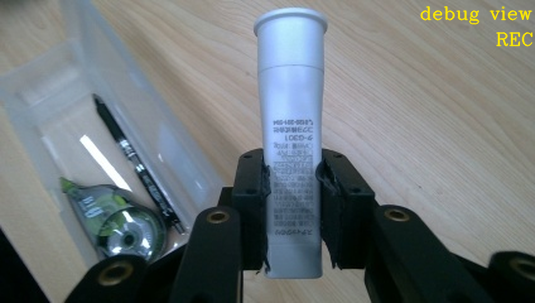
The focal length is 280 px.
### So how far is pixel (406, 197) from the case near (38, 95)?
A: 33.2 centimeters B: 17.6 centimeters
A: 33.2 centimeters

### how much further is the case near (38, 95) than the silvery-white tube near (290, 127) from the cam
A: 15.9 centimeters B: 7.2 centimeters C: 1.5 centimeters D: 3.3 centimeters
A: 15.9 centimeters

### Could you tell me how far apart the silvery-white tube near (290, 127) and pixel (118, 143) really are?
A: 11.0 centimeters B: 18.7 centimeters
B: 18.7 centimeters

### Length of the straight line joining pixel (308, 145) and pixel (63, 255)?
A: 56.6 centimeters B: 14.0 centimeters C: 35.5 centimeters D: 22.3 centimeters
D: 22.3 centimeters

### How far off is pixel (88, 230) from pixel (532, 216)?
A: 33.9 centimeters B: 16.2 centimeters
A: 33.9 centimeters

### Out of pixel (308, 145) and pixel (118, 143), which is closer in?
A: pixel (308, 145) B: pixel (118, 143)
A: pixel (308, 145)

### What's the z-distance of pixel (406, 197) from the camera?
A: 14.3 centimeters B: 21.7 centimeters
B: 21.7 centimeters

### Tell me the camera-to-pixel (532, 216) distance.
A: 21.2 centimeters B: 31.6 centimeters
A: 21.2 centimeters

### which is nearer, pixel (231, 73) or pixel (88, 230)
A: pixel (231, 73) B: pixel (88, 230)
B: pixel (88, 230)

